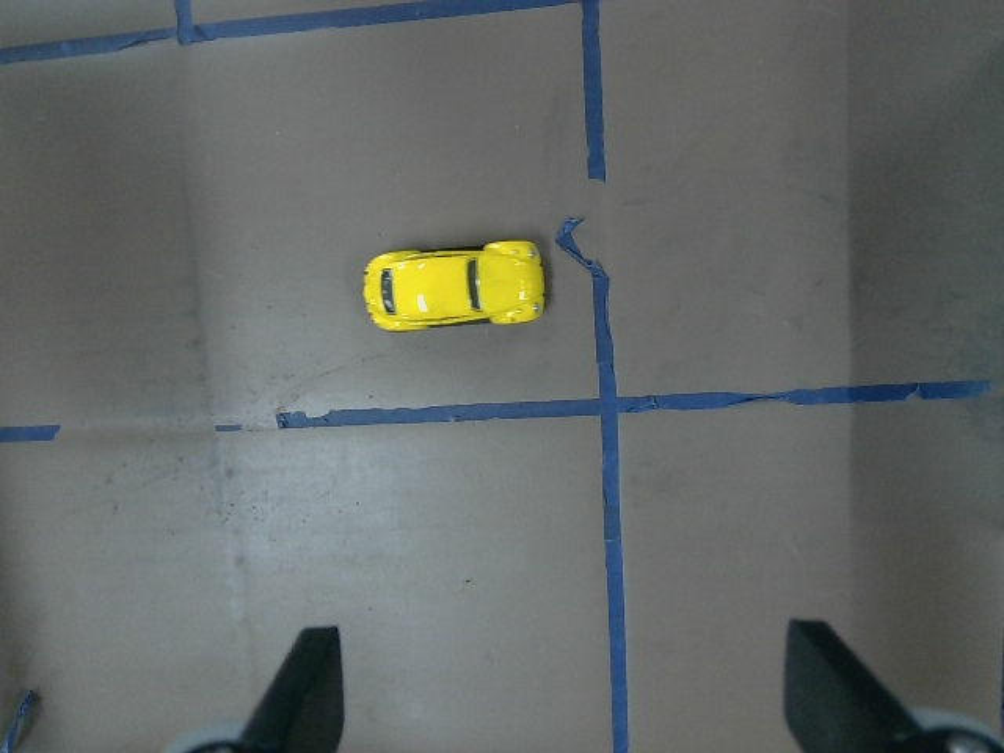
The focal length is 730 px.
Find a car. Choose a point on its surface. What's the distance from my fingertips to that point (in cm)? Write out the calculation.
Where the fingertips would meet: at (560, 644), depth ≈ 16.0 cm
Car: at (493, 283), depth ≈ 41.7 cm
Forward = object depth - fingertip depth = 41.7 - 16.0 = 25.7 cm
Right of the fingertips ≈ -2.1 cm
Down from the fingertips ≈ -11.1 cm
Total distance = √(forward² + right² + down²) = √(25.7² + (-2.1)² + (-11.1)²) = 28.1 cm
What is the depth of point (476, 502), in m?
0.459
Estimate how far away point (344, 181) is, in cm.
44.1
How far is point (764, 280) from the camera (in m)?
0.424
